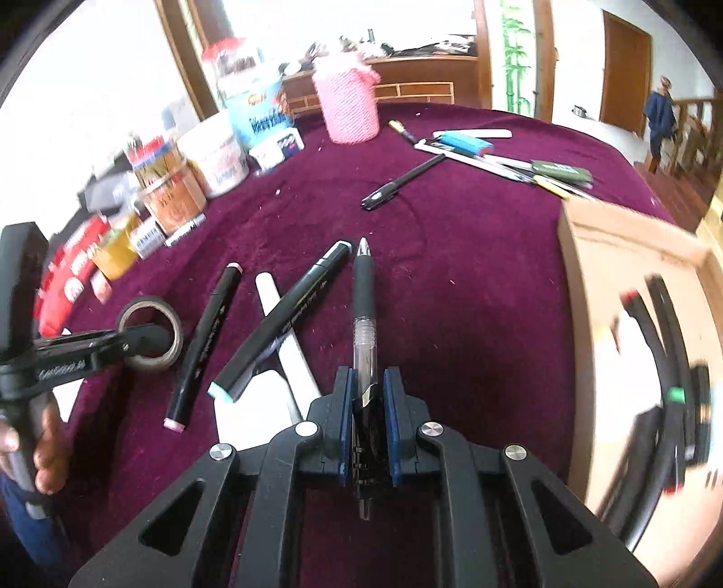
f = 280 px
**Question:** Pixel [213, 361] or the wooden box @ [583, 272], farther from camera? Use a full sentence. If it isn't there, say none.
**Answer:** Between the wooden box @ [583, 272] and pixel [213, 361], the one that lies farther from the camera is pixel [213, 361].

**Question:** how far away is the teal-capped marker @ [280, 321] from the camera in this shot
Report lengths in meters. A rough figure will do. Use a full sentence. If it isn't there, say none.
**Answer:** In this image, the depth of the teal-capped marker @ [280, 321] is roughly 0.16 metres.

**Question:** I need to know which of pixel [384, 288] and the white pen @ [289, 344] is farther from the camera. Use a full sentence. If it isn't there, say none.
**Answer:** Seen from the camera, of pixel [384, 288] and the white pen @ [289, 344] the further one is pixel [384, 288].

